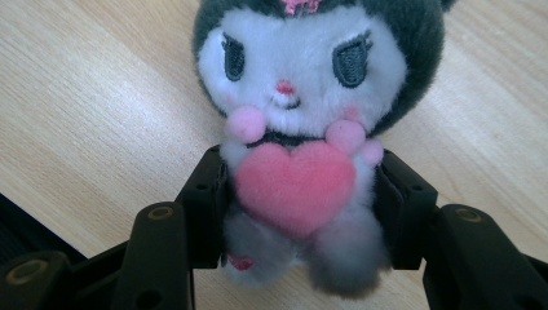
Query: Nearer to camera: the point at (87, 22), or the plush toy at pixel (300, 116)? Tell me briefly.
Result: The plush toy at pixel (300, 116), it seems.
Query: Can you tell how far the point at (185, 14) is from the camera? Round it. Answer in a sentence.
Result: It's roughly 12cm from the lens.
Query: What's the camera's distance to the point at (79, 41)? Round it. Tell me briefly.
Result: About 12cm.
